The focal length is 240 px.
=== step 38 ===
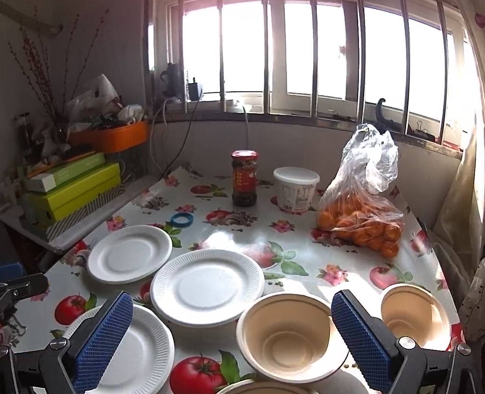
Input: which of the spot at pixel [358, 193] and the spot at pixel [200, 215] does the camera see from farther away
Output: The spot at pixel [200, 215]
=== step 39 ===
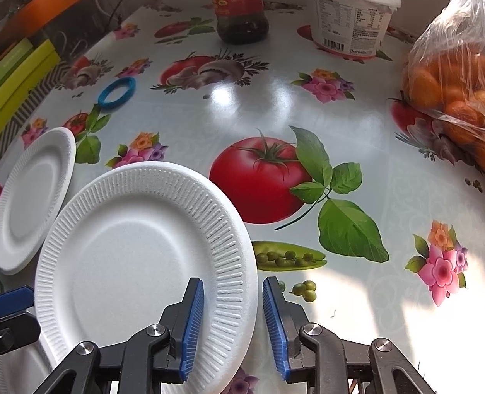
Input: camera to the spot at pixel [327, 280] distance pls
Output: 0.122 metres
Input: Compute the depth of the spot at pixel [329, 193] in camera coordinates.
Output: 0.146 metres
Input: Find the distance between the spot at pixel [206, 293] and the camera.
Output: 0.118 metres
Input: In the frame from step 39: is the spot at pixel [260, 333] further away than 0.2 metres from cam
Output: Nope
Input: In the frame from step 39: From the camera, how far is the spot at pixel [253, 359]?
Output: 0.107 metres
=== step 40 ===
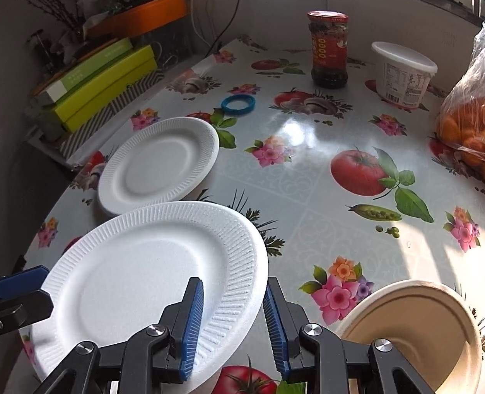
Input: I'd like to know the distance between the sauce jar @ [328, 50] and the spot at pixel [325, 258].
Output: 0.316 metres
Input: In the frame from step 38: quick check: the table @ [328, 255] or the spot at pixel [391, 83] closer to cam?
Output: The table @ [328, 255]
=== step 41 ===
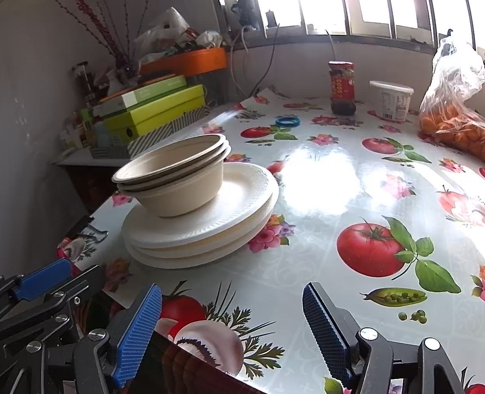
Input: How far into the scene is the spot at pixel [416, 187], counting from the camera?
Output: 0.252 metres
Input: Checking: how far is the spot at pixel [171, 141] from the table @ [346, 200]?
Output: 0.447 metres
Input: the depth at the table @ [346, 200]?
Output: 0.252 metres
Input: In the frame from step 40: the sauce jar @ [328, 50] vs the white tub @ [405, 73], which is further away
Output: The sauce jar
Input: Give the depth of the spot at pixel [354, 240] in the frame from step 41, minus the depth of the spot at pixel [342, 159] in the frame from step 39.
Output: 0.044 metres
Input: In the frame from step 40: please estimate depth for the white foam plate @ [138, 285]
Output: 0.135 metres
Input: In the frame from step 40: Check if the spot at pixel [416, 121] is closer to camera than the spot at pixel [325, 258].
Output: Nope
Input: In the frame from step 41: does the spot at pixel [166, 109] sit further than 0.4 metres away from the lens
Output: Yep
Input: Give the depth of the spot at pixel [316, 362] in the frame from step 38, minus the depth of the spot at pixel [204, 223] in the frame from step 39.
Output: 0.088 metres
